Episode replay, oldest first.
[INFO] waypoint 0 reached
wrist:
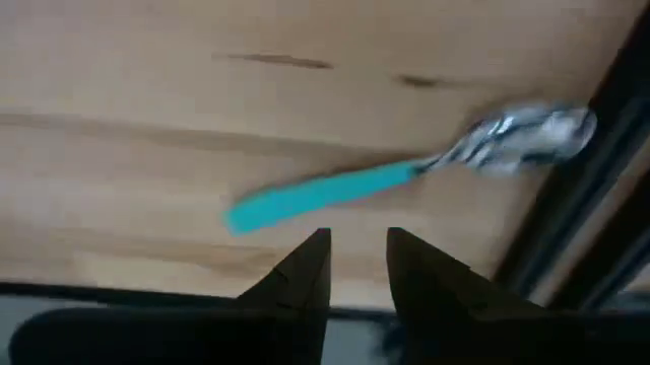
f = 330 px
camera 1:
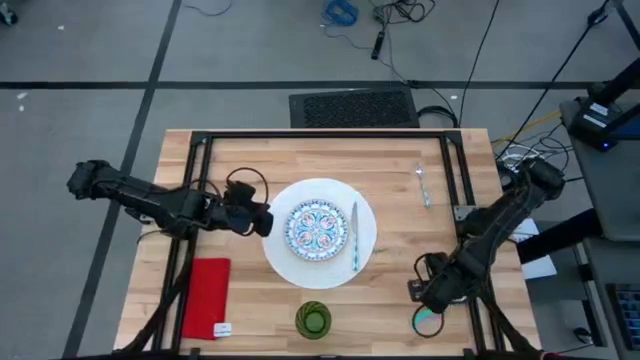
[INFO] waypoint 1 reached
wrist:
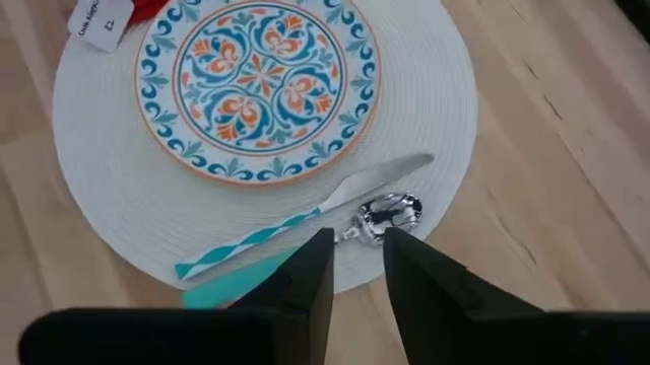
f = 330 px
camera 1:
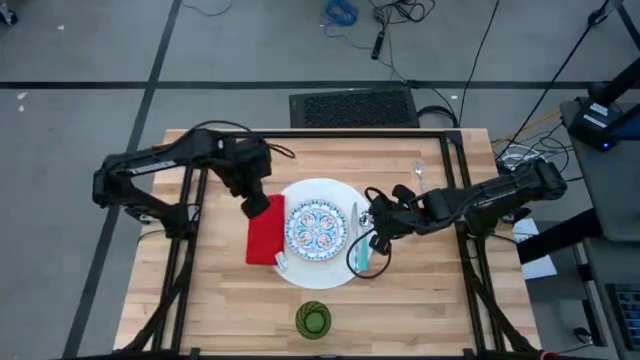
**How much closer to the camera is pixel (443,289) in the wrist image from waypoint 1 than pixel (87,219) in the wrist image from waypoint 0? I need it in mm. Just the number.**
152

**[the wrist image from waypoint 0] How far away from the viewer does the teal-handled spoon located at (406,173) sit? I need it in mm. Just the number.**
186

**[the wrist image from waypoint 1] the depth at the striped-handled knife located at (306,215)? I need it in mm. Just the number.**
265

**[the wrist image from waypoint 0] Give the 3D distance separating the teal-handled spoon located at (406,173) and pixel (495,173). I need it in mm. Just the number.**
54

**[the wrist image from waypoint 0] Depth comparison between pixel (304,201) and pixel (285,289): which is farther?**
pixel (304,201)

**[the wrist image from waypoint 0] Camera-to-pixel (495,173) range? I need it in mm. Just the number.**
193

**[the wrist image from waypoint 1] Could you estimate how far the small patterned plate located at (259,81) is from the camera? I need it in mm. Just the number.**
289

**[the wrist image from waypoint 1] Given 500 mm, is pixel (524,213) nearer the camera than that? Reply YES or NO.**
YES

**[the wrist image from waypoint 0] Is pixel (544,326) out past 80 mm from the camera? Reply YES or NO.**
NO

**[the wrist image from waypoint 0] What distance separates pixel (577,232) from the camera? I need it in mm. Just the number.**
207

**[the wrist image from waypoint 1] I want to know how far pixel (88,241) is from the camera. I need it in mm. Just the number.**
261

